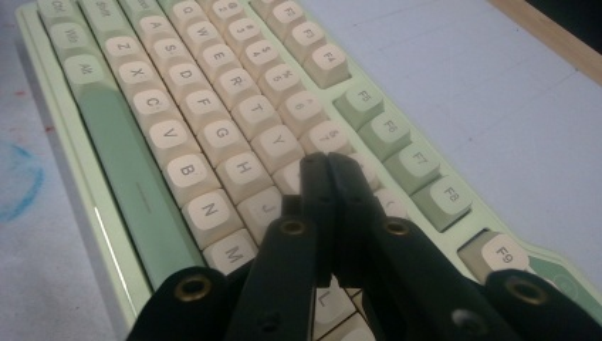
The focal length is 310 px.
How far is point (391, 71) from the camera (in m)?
0.213
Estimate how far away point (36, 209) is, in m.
0.129
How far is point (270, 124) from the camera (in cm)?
13.4
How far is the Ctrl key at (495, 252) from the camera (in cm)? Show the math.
Actual size ~ 2.0 cm
Opposite edges: (465, 262), (519, 246)
Size in the image = sqrt((519 - 465)**2 + (262 - 246)**2) = 56 px
Distance from the camera = focal length * actual size / size in the image = 310 * 2.0 / 56 = 11.1 cm
